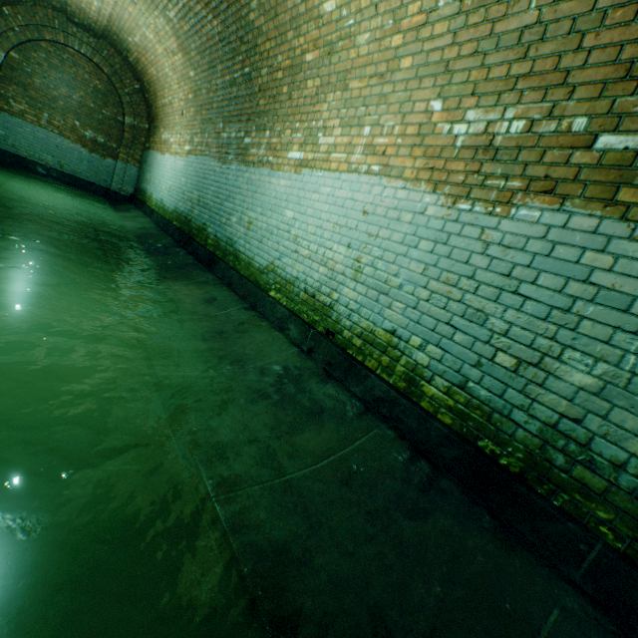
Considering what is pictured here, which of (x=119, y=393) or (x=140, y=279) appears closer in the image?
(x=119, y=393)

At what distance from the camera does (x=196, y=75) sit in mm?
6824

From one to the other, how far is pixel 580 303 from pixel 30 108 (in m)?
14.7

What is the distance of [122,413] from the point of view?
7.09 feet

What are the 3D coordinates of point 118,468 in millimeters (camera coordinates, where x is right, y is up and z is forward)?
(-1108, -822, 1760)

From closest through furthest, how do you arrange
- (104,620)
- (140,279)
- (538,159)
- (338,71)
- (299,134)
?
(104,620)
(538,159)
(338,71)
(299,134)
(140,279)

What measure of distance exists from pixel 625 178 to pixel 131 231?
27.8 feet

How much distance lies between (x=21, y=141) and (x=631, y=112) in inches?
574

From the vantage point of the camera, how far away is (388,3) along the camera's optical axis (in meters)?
2.91

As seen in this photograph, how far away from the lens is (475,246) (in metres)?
2.33

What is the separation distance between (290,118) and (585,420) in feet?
15.1

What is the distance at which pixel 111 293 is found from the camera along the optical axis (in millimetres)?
4047

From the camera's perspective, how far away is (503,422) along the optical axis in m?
2.04

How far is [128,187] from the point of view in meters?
11.8

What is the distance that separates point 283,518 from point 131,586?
0.70 meters

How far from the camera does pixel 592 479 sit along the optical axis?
170cm

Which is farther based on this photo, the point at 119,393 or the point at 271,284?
the point at 271,284

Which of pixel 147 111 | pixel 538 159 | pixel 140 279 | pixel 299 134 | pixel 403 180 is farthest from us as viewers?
pixel 147 111

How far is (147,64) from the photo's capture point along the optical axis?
29.5 feet

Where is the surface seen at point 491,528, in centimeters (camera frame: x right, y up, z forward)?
(97, -118, 179)

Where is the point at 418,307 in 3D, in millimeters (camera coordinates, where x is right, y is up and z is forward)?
(809, 93, 2602)

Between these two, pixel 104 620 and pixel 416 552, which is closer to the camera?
pixel 104 620

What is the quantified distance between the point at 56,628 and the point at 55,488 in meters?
0.61
